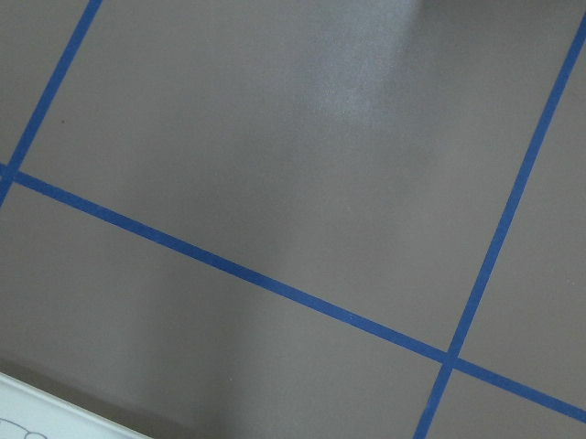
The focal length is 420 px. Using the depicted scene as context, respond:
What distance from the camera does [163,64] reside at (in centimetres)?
36.2

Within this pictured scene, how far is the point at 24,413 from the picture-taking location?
33.7 centimetres

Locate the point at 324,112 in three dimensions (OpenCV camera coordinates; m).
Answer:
(0.027, -0.092, 0.368)

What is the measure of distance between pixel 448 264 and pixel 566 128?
16.5 centimetres

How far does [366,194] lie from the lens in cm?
36.6

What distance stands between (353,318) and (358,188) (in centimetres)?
11.2

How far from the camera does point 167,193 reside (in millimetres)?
357

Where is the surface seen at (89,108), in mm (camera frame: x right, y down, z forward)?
(-173, -93, 357)

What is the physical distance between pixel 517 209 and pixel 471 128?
83 mm

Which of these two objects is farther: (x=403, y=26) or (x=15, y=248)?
(x=403, y=26)

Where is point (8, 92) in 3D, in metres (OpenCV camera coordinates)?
(-0.240, -0.106, 0.354)

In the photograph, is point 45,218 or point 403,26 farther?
point 403,26

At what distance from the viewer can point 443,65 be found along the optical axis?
0.375 m

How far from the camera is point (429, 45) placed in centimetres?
37.6

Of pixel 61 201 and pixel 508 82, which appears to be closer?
pixel 61 201

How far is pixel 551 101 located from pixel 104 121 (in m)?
0.393

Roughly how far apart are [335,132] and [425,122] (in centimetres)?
8.0

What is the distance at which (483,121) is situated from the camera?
37.5cm

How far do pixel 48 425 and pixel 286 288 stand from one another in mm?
219

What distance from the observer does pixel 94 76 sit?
0.358m

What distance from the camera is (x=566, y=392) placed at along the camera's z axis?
36.7 cm
